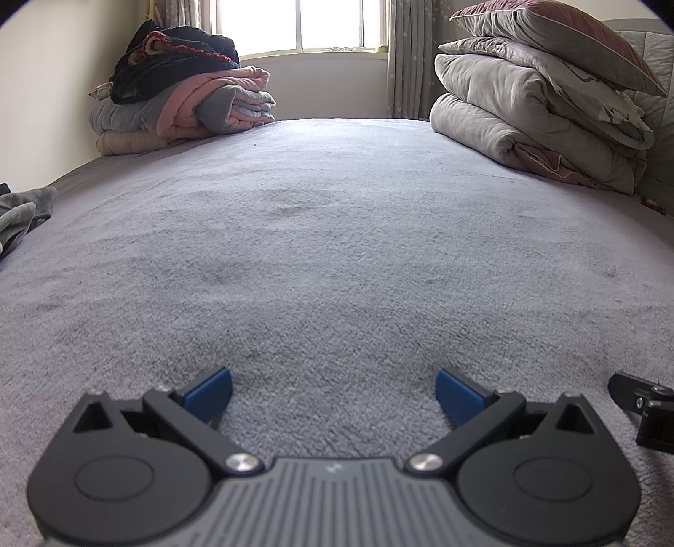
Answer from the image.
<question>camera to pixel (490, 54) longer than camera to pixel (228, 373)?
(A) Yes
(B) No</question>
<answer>(A) Yes</answer>
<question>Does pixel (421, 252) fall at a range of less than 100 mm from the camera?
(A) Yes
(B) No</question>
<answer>(B) No</answer>
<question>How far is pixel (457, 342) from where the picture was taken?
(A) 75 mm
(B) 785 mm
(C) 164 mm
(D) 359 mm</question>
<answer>(C) 164 mm</answer>
